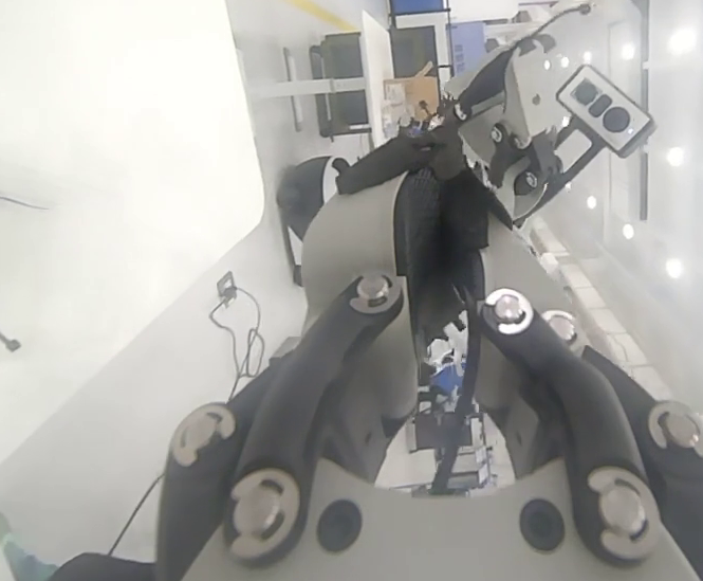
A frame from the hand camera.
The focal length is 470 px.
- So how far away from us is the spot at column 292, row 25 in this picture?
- 2554 millimetres.
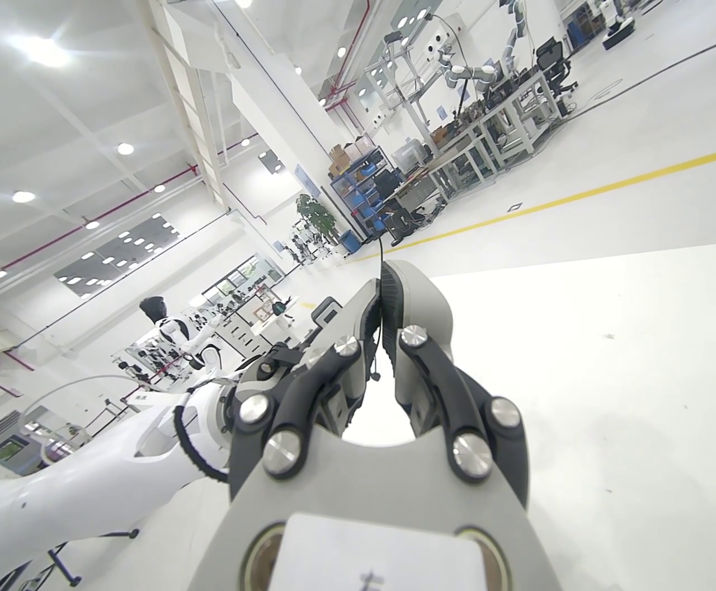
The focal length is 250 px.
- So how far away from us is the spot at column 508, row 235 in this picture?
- 2162 millimetres.
